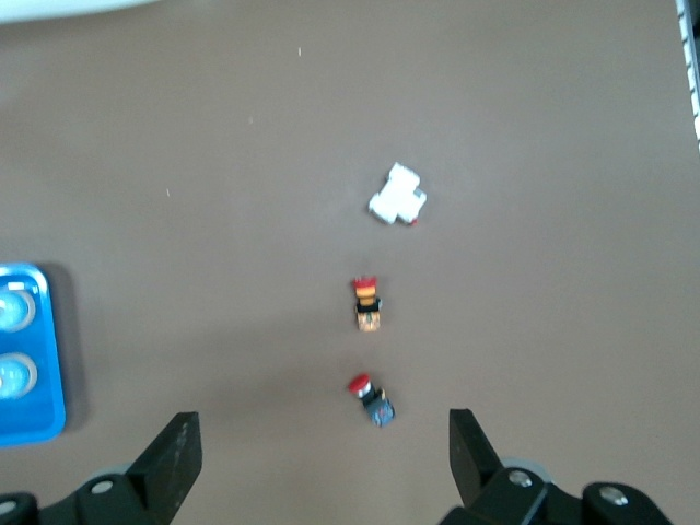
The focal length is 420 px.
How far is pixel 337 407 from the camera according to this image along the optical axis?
667mm

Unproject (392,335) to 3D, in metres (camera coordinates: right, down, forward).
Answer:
(0.062, 0.112, 0.666)

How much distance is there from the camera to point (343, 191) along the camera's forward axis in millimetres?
653

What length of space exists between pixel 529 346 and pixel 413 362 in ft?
0.621

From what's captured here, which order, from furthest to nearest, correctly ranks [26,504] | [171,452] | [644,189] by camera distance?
1. [644,189]
2. [171,452]
3. [26,504]

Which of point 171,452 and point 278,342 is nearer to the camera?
point 171,452

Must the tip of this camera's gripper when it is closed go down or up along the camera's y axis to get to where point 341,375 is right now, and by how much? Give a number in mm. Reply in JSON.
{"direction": "down", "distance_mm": 116}

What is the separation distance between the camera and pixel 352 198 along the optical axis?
65.4cm

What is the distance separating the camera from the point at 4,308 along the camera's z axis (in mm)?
594

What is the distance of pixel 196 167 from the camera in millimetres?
641

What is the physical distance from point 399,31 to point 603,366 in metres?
0.625

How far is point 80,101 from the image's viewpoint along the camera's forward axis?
630mm

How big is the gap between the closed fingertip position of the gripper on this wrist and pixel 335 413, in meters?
0.534

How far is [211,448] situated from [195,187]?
408 millimetres

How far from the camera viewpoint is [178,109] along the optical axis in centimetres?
63.6

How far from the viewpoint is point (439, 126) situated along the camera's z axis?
0.655 meters

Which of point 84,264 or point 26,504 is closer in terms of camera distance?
point 26,504

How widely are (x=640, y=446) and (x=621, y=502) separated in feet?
2.530

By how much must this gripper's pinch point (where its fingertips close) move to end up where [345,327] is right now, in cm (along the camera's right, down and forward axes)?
(-0.1, 3.9, 49.8)

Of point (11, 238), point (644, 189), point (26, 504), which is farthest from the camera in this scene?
point (644, 189)

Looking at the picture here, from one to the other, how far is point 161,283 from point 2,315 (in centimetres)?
21.3

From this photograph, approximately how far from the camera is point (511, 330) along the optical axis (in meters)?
0.674

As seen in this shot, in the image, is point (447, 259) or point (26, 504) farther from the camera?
point (447, 259)

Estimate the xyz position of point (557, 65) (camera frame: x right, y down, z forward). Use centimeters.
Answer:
(32.1, -31.3, 65.9)

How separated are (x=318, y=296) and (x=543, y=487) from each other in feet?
1.856

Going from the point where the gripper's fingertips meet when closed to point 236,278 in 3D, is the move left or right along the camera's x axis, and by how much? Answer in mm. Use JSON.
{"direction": "left", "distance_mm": 167}

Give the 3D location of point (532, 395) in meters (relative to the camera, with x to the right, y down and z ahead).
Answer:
(0.290, 0.212, 0.680)
